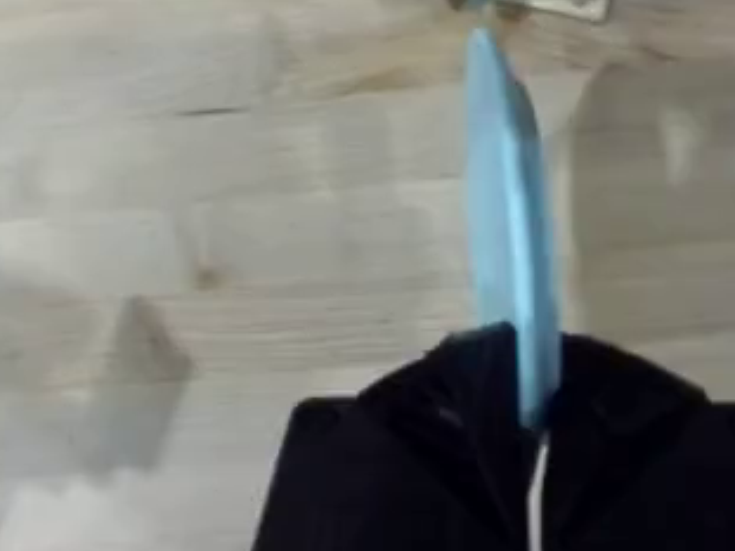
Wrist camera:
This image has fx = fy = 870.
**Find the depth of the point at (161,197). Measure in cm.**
Approx. 47.1 cm.

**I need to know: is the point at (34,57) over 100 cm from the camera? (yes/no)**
No.

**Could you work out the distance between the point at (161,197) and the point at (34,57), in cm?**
Approx. 9.6 cm.

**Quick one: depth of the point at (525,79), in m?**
Approx. 0.418 m.

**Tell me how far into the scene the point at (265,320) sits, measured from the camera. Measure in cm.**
Approx. 46.4 cm.

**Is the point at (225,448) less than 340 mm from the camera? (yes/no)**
No.

